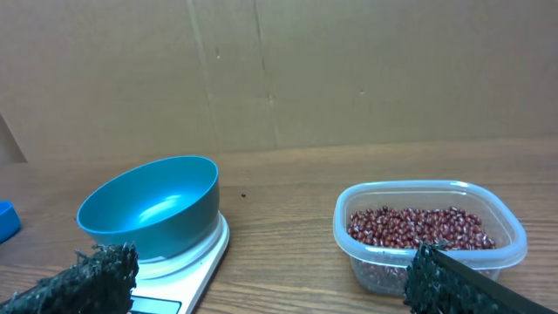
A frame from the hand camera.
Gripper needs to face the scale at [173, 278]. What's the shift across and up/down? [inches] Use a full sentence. Move the gripper 4.6 in to the left and 7.2 in down.
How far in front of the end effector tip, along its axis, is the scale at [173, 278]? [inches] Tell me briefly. 6.1 in more.
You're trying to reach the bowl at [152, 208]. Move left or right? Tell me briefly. Going by the photo, left.
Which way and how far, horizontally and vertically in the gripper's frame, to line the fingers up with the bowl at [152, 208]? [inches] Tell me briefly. It's 7.2 in to the left and 6.6 in down.
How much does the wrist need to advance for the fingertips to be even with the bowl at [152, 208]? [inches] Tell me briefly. 10.5 in in the pointing direction.
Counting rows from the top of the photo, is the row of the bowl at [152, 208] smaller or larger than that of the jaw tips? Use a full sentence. The row number is smaller for the bowl at [152, 208].
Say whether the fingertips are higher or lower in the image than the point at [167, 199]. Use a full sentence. In the image, the fingertips appear lower than the point at [167, 199].
